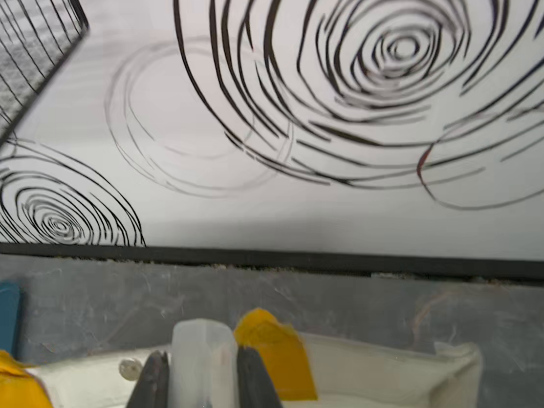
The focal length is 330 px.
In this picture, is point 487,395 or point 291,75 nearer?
point 291,75

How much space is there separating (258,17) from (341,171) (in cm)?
17.1

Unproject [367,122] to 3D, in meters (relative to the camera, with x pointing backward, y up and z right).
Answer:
(-0.316, 0.070, 0.082)

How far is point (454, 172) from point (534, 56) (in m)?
0.109

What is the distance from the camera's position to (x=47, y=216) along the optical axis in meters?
0.463

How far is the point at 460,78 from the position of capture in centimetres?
28.3

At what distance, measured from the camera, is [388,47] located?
26.6cm

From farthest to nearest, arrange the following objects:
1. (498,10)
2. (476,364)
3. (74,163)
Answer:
1. (74,163)
2. (498,10)
3. (476,364)

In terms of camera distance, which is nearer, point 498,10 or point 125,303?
point 498,10

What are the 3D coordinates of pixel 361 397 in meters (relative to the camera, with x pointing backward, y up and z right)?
(-0.164, -0.080, 0.037)

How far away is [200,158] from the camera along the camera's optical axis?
0.360 m

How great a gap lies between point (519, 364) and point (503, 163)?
17.0 cm

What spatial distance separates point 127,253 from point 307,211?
0.918 ft

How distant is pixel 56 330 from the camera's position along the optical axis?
393mm

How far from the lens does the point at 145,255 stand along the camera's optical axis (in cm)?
47.5

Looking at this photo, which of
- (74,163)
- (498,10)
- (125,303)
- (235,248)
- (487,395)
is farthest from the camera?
(235,248)

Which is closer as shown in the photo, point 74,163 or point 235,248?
point 74,163

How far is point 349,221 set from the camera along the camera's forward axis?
0.414 m

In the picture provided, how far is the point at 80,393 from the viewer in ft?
0.547

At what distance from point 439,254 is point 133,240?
409 millimetres

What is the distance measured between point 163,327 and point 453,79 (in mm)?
372

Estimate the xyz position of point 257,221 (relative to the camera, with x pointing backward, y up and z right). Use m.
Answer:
(-0.429, -0.020, -0.023)

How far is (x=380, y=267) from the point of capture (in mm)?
441
